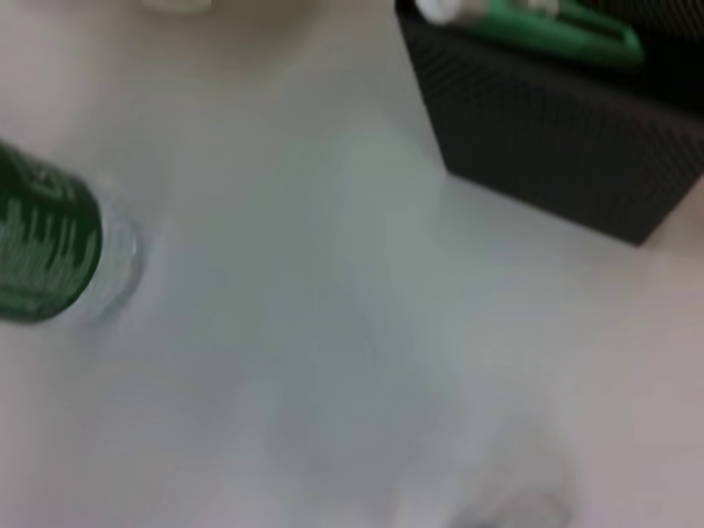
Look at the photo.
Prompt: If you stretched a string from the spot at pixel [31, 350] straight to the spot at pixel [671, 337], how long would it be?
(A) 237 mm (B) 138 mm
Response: A

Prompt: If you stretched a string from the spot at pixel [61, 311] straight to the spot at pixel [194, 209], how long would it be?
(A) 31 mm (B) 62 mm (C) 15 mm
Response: B

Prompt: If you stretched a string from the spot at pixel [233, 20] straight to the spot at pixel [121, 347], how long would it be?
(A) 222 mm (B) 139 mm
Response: B

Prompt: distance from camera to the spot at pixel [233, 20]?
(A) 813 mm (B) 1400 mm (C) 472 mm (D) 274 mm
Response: D

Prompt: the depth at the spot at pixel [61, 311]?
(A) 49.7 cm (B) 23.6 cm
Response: B

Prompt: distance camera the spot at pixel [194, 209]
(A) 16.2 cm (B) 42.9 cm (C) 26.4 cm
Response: C

